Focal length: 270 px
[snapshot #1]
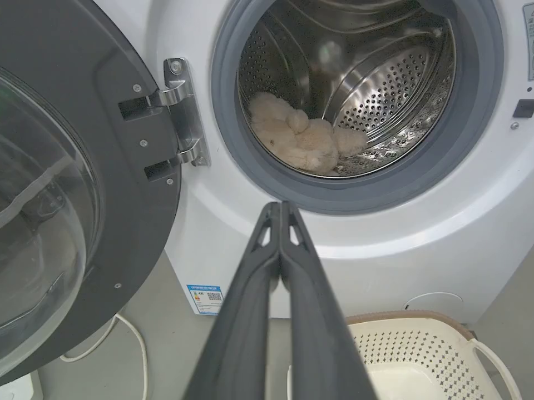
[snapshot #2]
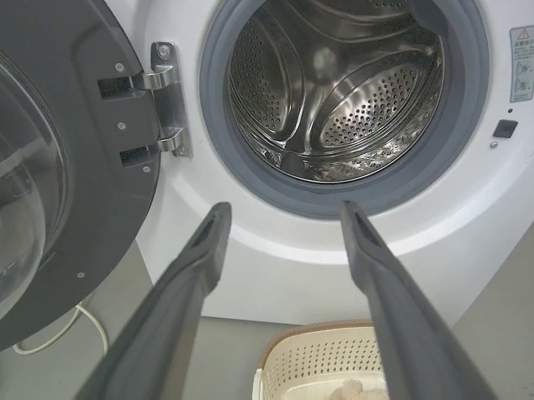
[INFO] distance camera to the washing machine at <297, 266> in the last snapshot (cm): 46.4
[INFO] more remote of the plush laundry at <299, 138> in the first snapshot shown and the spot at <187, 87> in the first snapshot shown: plush laundry at <299, 138> in the first snapshot shown
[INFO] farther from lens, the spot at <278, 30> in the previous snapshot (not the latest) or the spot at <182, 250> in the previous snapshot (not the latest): spot at <278, 30> in the previous snapshot (not the latest)
